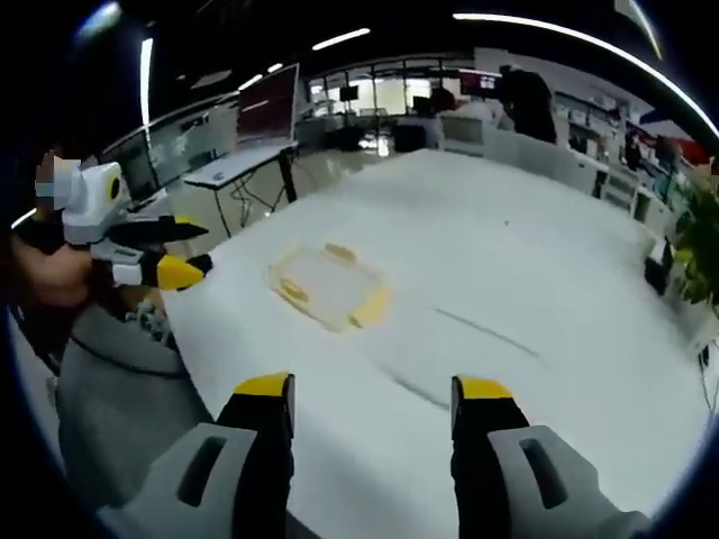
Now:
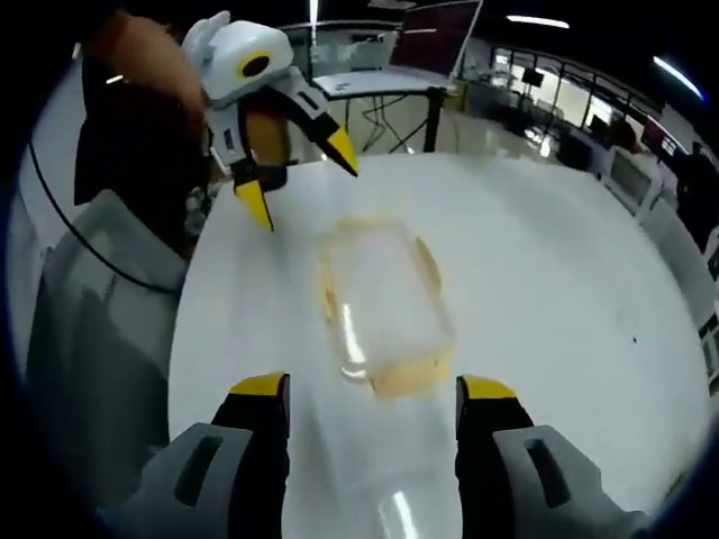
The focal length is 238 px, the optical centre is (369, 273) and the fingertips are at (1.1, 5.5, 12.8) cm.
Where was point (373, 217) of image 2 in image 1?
[287, 254]
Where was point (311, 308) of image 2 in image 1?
[289, 314]
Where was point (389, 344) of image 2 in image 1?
[346, 300]
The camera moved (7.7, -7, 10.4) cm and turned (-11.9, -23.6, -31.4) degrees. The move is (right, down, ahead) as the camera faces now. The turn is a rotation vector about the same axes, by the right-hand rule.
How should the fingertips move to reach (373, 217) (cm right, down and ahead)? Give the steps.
Match in image 1: (287, 254)
Lens distortion: too large to triangulate
Estimated depth ≈ 30.3 cm
Right of the camera ≈ 0.6 cm
Down from the camera ≈ -7.3 cm
From the fingertips = (right, down, depth) − fingertips = (0.6, -7.3, 30.3) − (1.1, 5.5, 12.8) = (-0.5, -12.8, 17.5) cm
Would closing now pinch that exact spot? no
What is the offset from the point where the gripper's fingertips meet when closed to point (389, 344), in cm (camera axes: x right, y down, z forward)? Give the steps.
Match in image 1: (346, 300)
Lens distortion: small
Corrected for the turn = (346, 300) rotated by (11.9, 23.6, 31.4) degrees = (444, 263)
Shift in y = 263 − 344 = -81 px
Pixels from centre = 263 − 273 = -10 px
Depth = (focal length × move down − pixels from centre × move ahead) ÷ shift = (238 × (-7) − (-10) × 10.4) ÷ (-81) = (-1666 − (-104)) ÷ (-81) = -1562 ÷ (-81) = 19.3 cm
Right of the camera ≈ 1.7 cm
Down from the camera ≈ 6.0 cm
From the fingertips = (right, down, depth) − fingertips = (1.7, 6.0, 19.3) − (1.1, 5.5, 12.8) = (0.6, 0.5, 6.5) cm
Would closing now pinch that exact spot? no
